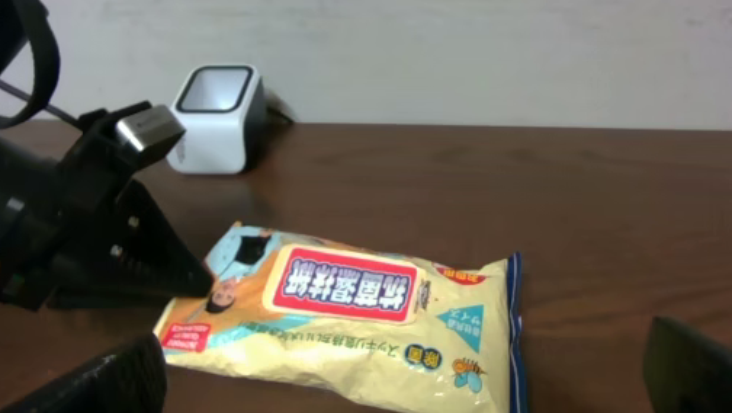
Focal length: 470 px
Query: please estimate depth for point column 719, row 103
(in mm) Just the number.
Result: 526
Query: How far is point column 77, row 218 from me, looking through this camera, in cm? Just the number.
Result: 24.6
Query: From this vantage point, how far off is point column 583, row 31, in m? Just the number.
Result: 0.506
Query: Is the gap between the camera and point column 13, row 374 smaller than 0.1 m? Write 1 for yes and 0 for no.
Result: 0
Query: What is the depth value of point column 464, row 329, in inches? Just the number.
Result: 10.0
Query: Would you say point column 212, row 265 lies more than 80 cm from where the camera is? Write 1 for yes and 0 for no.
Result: 0
